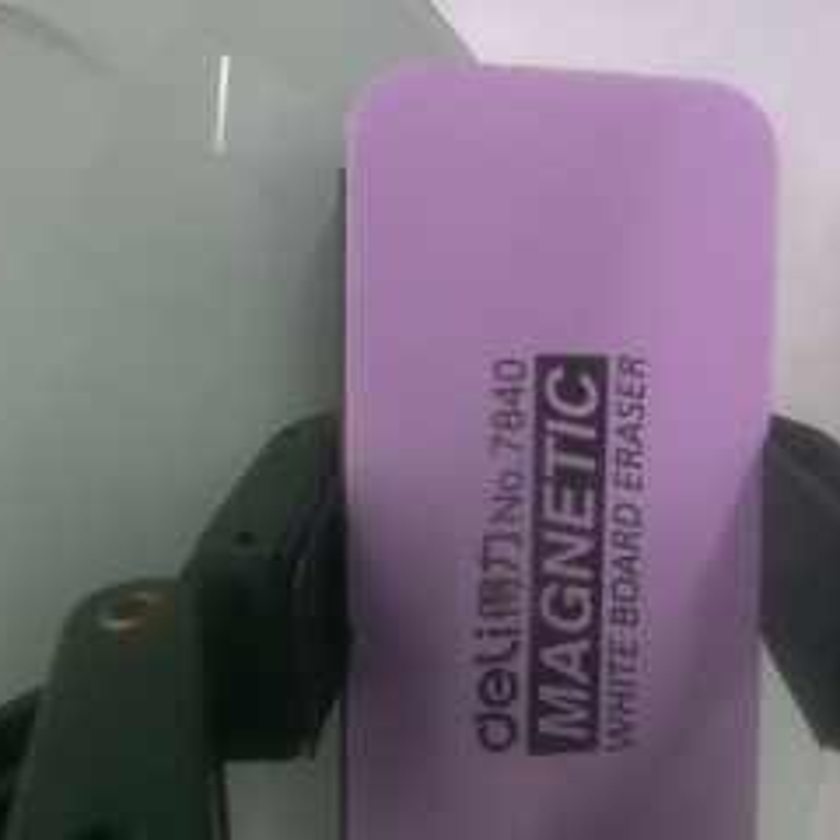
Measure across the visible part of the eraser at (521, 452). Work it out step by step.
Physical size ~ 4.8 cm
Edge pixels: (340, 450), (760, 456)
Size in the image = sqrt((760 - 340)**2 + (456 - 450)**2) = 420 px
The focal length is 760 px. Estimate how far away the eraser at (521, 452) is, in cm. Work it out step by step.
Depth = focal length * physical size / size in the image = 760 * 4.8 / 420 = 8.7 cm
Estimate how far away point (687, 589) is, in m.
0.09
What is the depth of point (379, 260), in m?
0.08
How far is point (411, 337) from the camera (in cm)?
8.4
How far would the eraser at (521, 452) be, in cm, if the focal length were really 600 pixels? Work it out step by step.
Depth = focal length * physical size / size in the image = 600 * 4.8 / 420 = 6.9 cm
